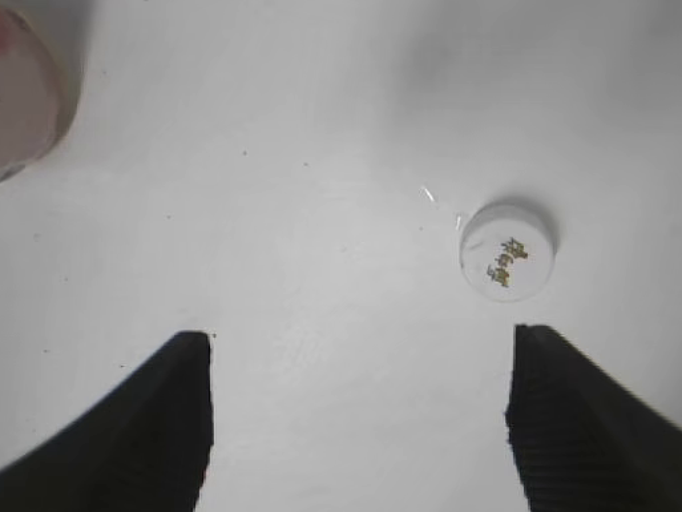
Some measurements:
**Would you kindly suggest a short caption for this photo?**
Gripper above a speckled white surface

**Is point (168, 77) more remote from the camera than point (658, 439)?**
yes

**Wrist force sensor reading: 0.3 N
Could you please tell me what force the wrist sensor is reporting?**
0.3 N

**is the cap at (508, 254) further away than 42 centimetres from cam**
no

**What is the distance between point (557, 73) and the cap at (508, 254), measured point to point?**
5.5 centimetres

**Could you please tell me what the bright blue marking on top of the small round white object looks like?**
The marking on the small round white object is actually brownish gold, not bright blue.

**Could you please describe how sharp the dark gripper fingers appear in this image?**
The dark gripper fingers at the bottom look blurry and out of focus.

